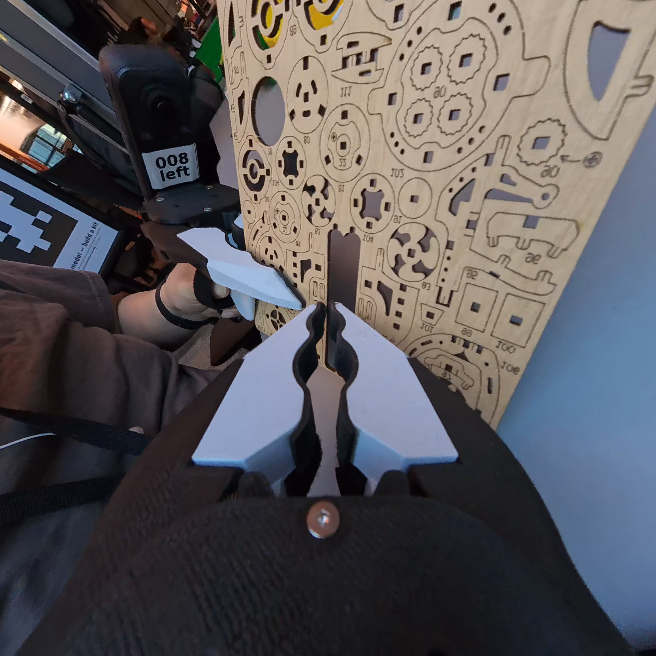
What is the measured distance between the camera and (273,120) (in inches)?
17.93

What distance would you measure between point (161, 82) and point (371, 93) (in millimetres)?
152

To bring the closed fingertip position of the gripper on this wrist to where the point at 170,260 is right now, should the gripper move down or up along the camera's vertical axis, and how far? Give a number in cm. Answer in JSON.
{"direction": "up", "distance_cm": 3.2}

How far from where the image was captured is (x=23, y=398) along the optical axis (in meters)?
0.196

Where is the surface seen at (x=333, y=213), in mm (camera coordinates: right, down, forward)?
(3, -52, 124)

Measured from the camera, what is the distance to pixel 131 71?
0.506 ft

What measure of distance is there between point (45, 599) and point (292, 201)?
0.250 metres

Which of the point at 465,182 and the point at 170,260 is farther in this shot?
the point at 170,260

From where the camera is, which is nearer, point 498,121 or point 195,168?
point 498,121

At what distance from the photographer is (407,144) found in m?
0.092

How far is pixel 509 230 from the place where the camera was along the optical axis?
8.0 cm

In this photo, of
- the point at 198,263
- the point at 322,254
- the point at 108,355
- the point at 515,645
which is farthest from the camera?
the point at 108,355

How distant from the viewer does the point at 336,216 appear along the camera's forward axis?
12.4 centimetres

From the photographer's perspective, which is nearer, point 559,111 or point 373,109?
point 559,111

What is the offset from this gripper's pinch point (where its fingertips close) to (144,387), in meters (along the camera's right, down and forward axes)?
(-0.176, 0.071, 0.113)

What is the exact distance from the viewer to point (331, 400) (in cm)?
17.4

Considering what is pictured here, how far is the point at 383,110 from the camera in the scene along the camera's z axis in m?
0.094

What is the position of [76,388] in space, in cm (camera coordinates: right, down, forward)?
(-20.8, 5.0, 22.8)

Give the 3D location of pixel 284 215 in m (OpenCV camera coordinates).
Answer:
(-0.023, -0.059, 0.144)

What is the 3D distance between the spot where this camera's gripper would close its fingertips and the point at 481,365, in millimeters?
83

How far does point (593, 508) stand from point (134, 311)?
0.427 meters

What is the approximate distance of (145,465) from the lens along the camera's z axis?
0.207 ft

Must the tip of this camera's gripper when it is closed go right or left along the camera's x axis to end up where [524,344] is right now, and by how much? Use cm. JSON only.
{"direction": "right", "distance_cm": 6.4}

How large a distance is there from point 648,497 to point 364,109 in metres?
0.157

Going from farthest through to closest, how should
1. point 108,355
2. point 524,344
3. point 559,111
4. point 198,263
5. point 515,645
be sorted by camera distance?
point 108,355
point 198,263
point 524,344
point 559,111
point 515,645

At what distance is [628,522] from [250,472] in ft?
0.388

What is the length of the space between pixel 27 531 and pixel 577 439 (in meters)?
0.286
